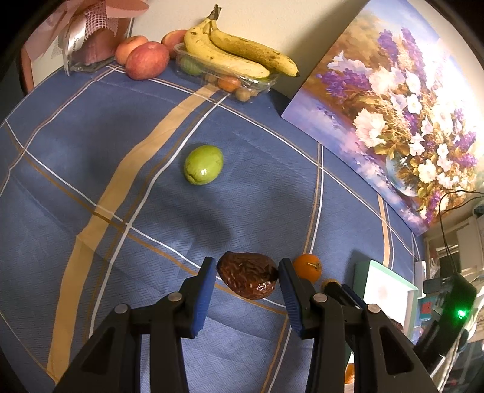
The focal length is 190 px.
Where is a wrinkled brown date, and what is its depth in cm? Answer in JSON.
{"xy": [248, 279], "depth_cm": 11.4}
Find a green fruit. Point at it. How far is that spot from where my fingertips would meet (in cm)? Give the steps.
Where the fingertips would meet: at (244, 260), depth ~ 13.1 cm
Green fruit: at (204, 164), depth ~ 17.5 cm
Forward = object depth - fingertip depth = 17.5 - 13.1 = 4.4 cm
Right of the fingertips ~ -3.9 cm
Down from the fingertips ~ -8.2 cm
Total distance = sqrt(forward**2 + right**2 + down**2) = sqrt(4.4**2 + (-3.9)**2 + (-8.2)**2) = 10.1 cm
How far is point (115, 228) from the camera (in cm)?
14.4
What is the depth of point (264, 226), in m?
0.207
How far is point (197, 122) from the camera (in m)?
0.222
